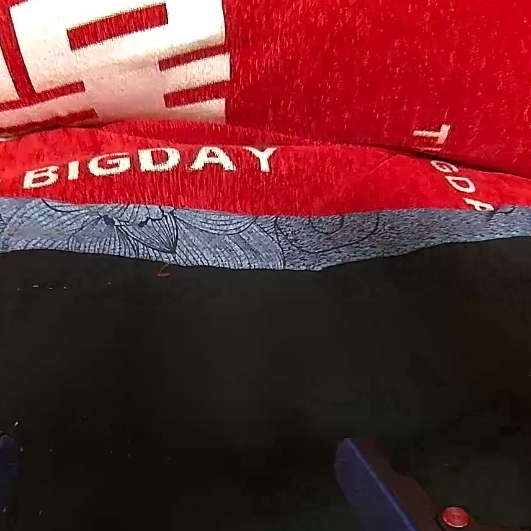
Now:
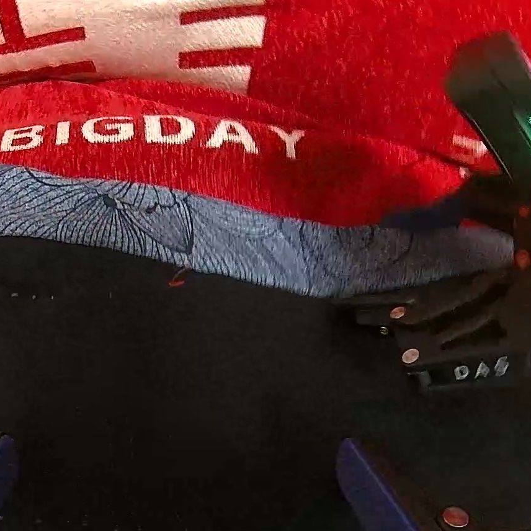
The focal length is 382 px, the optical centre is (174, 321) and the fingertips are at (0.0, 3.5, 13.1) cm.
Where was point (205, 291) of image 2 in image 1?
[189, 281]
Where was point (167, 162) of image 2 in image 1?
[159, 186]
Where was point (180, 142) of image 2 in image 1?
[169, 168]
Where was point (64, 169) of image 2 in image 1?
[76, 198]
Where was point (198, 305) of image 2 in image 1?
[184, 294]
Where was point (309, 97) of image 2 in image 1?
[278, 117]
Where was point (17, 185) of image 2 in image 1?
[36, 213]
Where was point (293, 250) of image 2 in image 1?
[267, 237]
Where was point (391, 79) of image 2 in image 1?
[344, 89]
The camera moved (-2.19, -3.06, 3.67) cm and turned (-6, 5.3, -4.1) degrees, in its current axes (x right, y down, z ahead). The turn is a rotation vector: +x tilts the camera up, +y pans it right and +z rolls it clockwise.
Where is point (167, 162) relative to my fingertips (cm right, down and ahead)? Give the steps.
Match in image 1: (159, 186)
Lens distortion: small
Without the rotation = (159, 186) rotated by (6, -5.3, 4.1) degrees = (134, 136)
Shift in x = 134 - 167 = -33 px
Pixels from centre = 134 - 174 = -40 px
Depth = (focal length * move right - pixels from centre * move ahead) / shift = (382 * (-2.19) - (-40) * 3.67) / (-33) = (-836.58 - (-146.8)) / (-33) = -689.78 / (-33) = 20.9 cm
Right of the camera ≈ -0.4 cm
Down from the camera ≈ -9.3 cm
Offset = (right, down, depth) - fingertips = (-0.4, -9.3, 20.9) - (0.0, 3.5, 13.1) = (-0.4, -12.8, 7.8) cm
If I closed now, would that point be between the fingertips? no
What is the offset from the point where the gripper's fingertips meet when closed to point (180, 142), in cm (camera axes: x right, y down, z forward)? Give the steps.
Match in image 1: (169, 168)
Lens distortion: significant, but it mostly cancels in the depth
Without the rotation = (169, 168) rotated by (6, -5.3, 4.1) degrees = (145, 117)
Shift in x = 145 - 180 = -35 px
Pixels from centre = 145 - 174 = -29 px
Depth = (focal length * move right - pixels from centre * move ahead) / shift = (382 * (-2.19) - (-29) * 3.67) / (-35) = (-836.58 - (-106.43)) / (-35) = -730.15 / (-35) = 20.9 cm
Right of the camera ≈ 0.4 cm
Down from the camera ≈ -10.6 cm
Offset = (right, down, depth) - fingertips = (0.4, -10.6, 20.9) - (0.0, 3.5, 13.1) = (0.4, -14.1, 7.8) cm
If I closed now, would that point be between the fingertips? no
